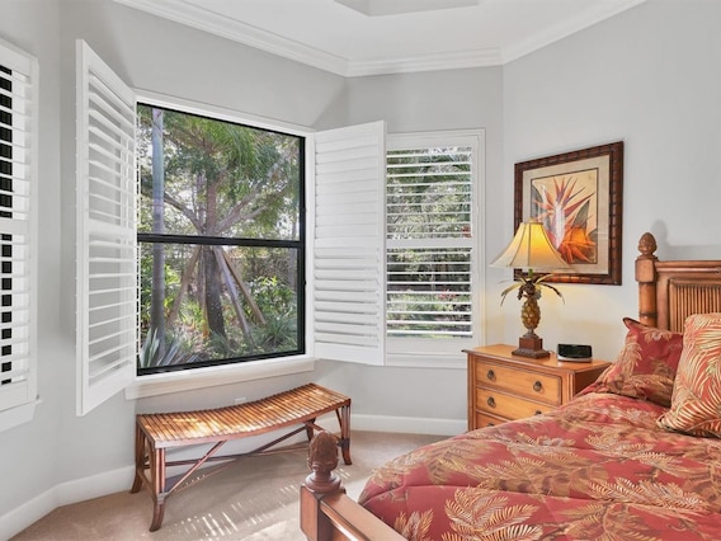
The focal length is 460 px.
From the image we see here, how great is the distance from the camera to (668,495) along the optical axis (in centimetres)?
108

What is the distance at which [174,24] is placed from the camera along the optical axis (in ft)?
9.21

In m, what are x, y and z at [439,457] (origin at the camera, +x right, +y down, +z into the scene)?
(0.22, 0.52, 1.28)

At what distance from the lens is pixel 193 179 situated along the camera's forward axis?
9.88ft

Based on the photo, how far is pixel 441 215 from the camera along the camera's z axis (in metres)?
3.47

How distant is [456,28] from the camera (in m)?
3.09

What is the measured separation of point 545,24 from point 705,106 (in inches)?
45.3

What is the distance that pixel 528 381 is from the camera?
105 inches

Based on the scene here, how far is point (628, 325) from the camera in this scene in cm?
221

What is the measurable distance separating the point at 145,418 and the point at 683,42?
3559 millimetres

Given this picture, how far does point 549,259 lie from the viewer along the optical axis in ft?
9.03

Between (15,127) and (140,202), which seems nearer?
(15,127)

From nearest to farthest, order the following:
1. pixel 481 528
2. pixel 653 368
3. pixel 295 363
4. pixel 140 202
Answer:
pixel 481 528, pixel 653 368, pixel 140 202, pixel 295 363

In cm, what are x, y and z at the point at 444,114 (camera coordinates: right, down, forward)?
(63, -117, 346)

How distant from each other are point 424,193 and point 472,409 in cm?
159

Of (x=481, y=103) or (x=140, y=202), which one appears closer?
(x=140, y=202)

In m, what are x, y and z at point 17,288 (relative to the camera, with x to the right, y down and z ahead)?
(-1.63, 0.09, 2.16)

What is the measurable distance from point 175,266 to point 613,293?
2.70 meters

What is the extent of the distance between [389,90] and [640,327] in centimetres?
241

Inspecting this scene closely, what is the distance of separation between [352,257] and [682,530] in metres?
2.58

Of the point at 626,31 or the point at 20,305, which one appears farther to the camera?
the point at 626,31

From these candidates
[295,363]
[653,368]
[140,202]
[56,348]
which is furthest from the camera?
[295,363]

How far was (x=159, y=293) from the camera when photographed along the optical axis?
9.41 feet
